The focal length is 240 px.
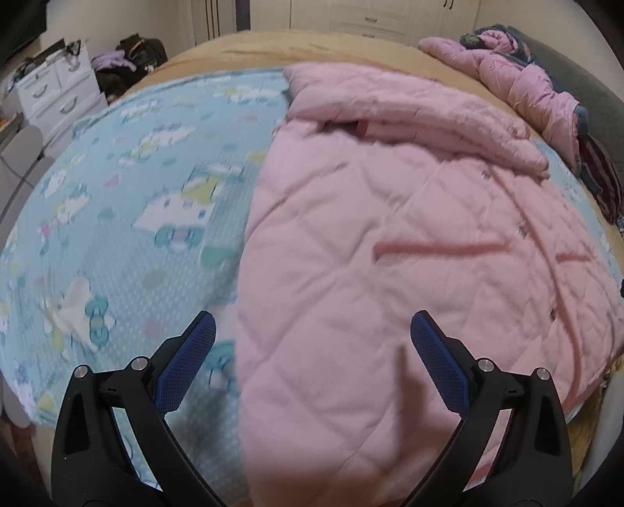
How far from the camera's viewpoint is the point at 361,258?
14.7cm

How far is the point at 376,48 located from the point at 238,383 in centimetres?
126.0

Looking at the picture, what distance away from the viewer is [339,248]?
0.492 ft

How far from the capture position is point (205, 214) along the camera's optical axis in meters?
0.196

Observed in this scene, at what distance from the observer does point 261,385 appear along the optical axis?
105 mm

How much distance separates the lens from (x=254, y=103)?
0.331m

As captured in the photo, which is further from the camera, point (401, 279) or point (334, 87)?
point (334, 87)

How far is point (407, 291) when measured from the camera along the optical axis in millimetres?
136

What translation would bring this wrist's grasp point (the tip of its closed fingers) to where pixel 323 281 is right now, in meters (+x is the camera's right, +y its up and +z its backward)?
(0.007, 0.016, -0.006)

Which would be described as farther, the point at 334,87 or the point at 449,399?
the point at 334,87

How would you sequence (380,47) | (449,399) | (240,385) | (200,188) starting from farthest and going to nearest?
1. (380,47)
2. (200,188)
3. (240,385)
4. (449,399)

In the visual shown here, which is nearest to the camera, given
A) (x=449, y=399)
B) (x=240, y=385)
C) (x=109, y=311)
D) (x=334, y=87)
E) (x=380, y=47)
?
(x=449, y=399)

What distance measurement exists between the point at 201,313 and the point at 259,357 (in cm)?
3.7

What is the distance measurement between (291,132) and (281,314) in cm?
19.3

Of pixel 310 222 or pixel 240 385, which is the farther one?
pixel 310 222

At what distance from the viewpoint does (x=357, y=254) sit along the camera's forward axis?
149mm

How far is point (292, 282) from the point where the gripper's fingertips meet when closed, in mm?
20

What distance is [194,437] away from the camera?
0.101m

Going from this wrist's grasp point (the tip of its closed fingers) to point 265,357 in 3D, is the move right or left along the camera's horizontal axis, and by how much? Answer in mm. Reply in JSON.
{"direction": "left", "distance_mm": 24}

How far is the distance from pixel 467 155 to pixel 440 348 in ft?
0.961

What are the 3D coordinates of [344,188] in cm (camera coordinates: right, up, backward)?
(2.6, 4.7, -18.3)

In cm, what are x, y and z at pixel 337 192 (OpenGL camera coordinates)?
(2.0, 4.3, -17.8)

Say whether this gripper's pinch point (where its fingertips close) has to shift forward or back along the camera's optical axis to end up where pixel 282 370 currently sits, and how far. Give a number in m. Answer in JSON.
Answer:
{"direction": "back", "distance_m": 0.022}

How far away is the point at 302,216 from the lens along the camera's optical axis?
0.533ft

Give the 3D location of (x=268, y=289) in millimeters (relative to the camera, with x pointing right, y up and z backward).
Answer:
(-25, -23, -133)

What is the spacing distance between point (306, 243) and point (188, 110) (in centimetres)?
34.6

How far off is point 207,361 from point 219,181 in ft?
0.542
